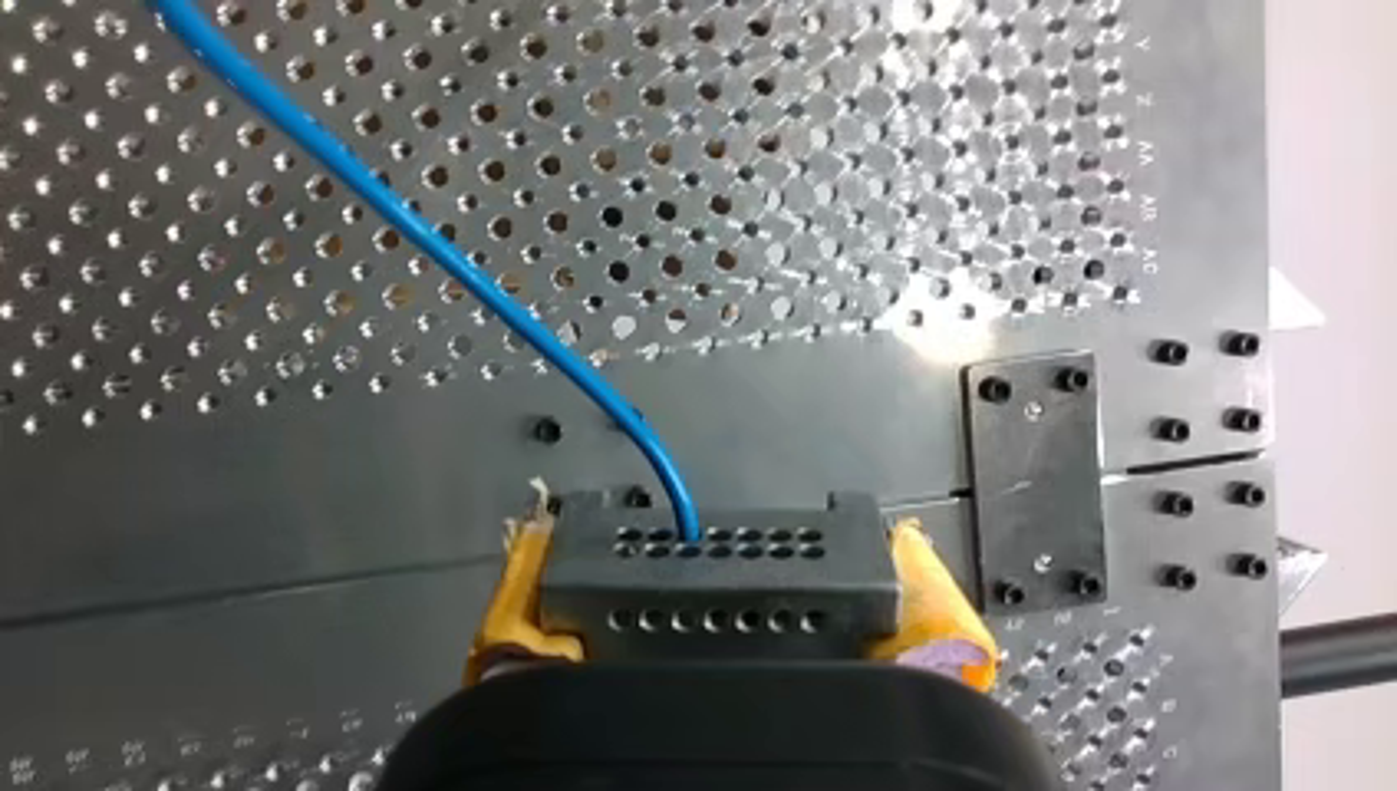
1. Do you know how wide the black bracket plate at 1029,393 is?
Probably around 0.049 meters.
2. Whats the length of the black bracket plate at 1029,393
Probably 0.100 meters.
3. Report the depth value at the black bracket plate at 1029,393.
Around 0.380 meters.
